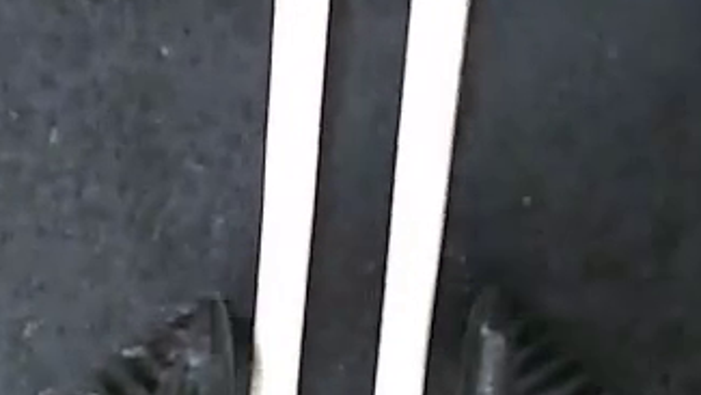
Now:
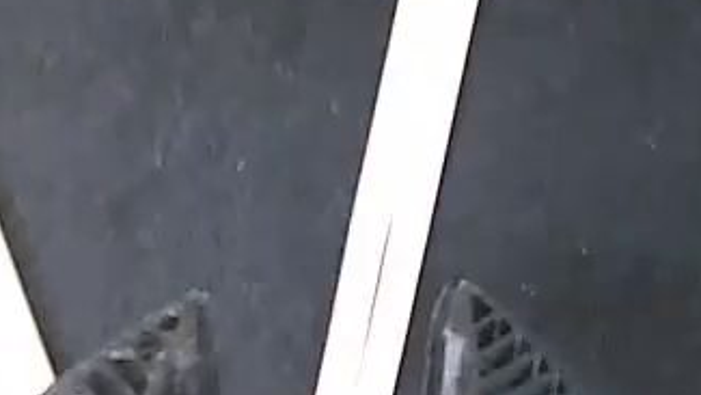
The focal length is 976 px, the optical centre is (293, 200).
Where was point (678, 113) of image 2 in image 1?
[660, 2]
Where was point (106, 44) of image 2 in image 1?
out of view
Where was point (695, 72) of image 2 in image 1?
out of view
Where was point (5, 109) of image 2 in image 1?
out of view
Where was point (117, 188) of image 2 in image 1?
out of view
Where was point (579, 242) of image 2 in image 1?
[521, 190]
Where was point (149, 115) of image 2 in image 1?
out of view
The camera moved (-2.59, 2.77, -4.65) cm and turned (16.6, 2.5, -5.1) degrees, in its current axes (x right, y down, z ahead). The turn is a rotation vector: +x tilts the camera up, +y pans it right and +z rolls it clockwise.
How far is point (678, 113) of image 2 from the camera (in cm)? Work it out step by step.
In image 1: (660, 2)
Lens distortion: small
Corrected for the turn = (660, 2) rotated by (-16.6, -2.5, 5.1) degrees = (611, 319)
Disparity in y = 319 - 113 = 206 px
Pixels from centre = 319 - 200 = 119 px
Depth = (focal length * move down - pixels from centre * move ahead) / disparity = (976 * 2.77 - 119 * (-4.65)) / 206 = (2703.52 - (-553.35)) / 206 = 3256.87 / 206 = 15.8 cm
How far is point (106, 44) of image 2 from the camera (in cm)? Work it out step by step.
In image 1: out of view, so can't triangulate
Depth ~ 15.8 cm
